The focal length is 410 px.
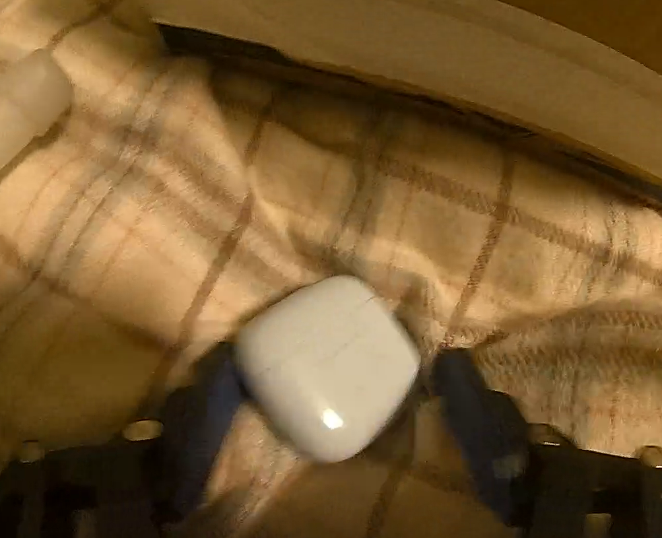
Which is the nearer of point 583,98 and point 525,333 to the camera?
point 583,98

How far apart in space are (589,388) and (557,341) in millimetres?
17

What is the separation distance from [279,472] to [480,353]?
68 mm

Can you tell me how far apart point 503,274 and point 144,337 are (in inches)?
4.23

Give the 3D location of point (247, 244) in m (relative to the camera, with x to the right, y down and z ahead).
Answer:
(-0.027, -0.008, 0.130)

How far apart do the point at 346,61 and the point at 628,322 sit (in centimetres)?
10.8

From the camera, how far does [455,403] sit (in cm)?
9.3

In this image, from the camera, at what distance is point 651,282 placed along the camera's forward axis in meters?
0.108

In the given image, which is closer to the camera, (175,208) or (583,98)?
(583,98)

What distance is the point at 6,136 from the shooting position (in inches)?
3.46

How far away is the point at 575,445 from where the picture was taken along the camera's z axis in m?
0.071

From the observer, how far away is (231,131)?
0.133 meters

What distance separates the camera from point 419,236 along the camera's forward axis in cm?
12.7

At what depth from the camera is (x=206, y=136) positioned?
0.121 m

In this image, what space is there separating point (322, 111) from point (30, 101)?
0.098 m

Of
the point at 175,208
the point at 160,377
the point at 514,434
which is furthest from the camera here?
the point at 175,208

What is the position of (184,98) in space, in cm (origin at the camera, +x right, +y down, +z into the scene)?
(-4.9, -5.5, 12.0)

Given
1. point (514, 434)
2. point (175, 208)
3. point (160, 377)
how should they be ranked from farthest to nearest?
point (175, 208)
point (160, 377)
point (514, 434)

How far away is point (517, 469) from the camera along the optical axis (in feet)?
0.225

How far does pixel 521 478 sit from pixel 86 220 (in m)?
0.128

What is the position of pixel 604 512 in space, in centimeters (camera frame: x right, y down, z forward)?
(5.6, 5.2, 5.9)

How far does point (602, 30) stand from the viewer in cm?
6.2
